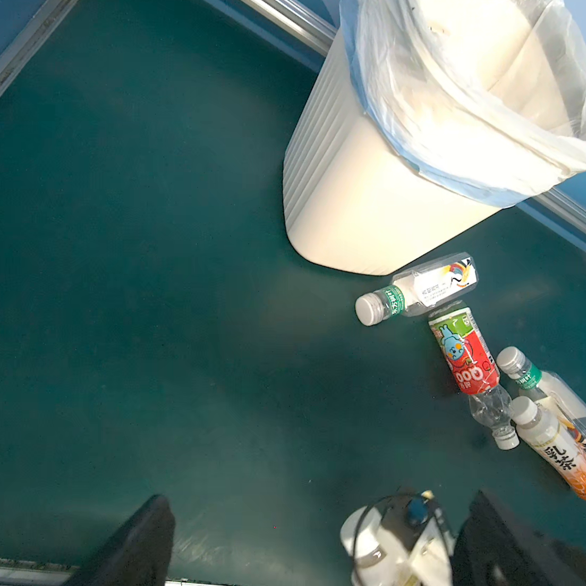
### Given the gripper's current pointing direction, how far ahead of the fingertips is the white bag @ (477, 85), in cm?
approx. 23.6 cm

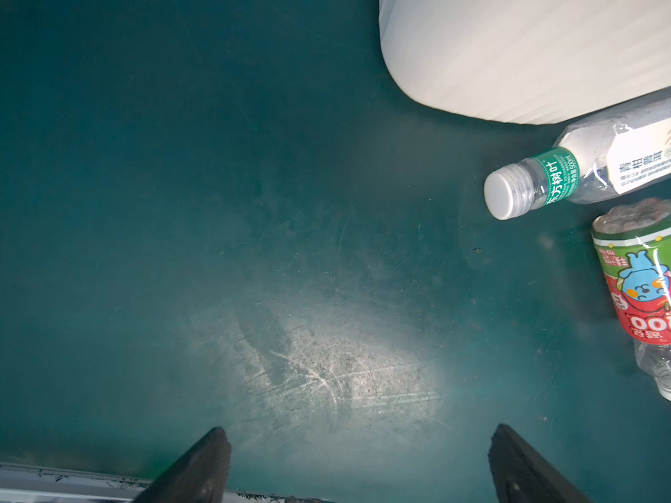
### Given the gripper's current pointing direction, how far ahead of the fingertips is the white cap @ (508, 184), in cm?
approx. 16.4 cm

